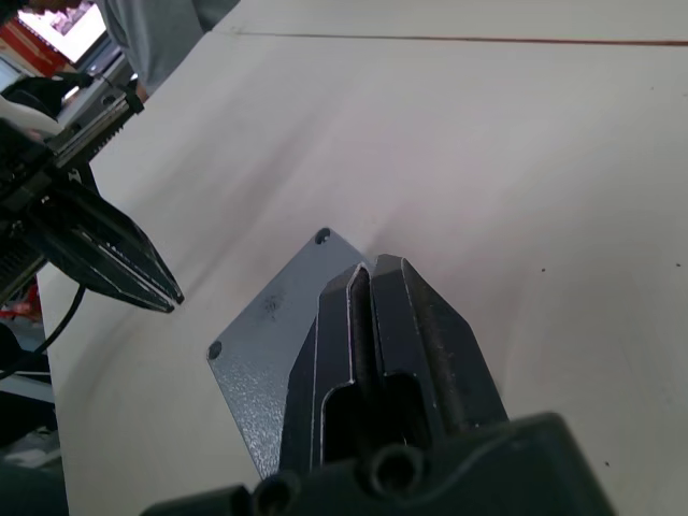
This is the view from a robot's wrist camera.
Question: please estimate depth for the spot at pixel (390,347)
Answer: 6.6 centimeters

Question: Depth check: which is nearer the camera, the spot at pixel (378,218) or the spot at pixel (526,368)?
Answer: The spot at pixel (526,368)

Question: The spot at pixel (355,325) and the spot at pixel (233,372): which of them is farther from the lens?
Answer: The spot at pixel (233,372)

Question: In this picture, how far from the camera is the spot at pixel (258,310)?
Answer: 14.5 centimeters

